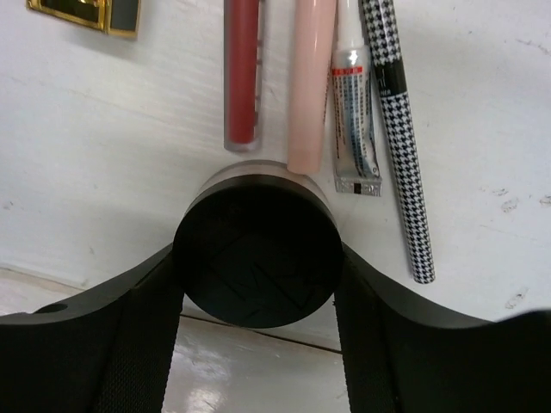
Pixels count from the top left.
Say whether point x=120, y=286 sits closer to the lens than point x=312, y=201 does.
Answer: yes
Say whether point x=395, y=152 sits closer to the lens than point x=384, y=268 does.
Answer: yes
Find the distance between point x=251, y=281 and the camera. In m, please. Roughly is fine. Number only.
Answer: 0.13
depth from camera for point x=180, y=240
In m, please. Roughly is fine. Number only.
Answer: 0.12
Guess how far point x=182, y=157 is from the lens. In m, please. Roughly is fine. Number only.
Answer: 0.13
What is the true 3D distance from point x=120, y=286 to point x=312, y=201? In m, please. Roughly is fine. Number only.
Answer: 0.06
